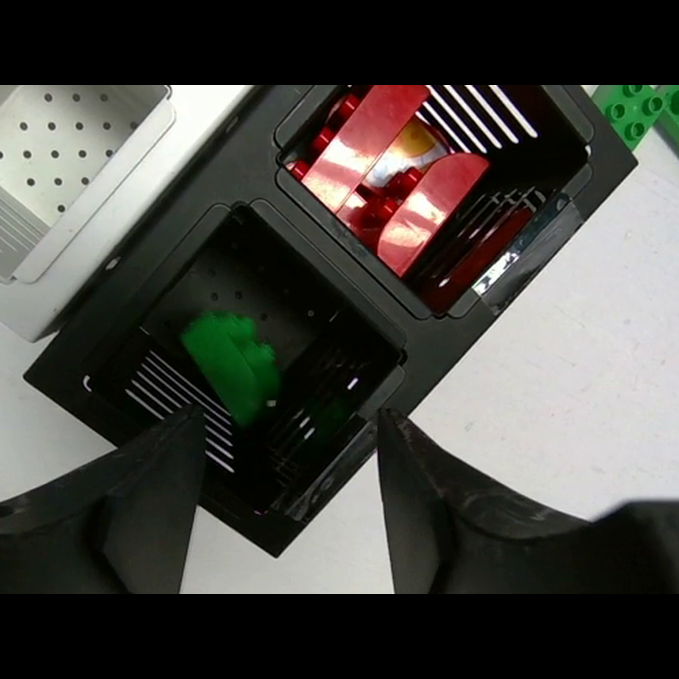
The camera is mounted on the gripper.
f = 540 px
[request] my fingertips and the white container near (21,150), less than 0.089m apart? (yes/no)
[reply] No
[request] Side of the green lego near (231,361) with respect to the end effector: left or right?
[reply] My answer: left.
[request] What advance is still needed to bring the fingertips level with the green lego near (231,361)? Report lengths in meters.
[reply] 0.068m in the pointing direction.
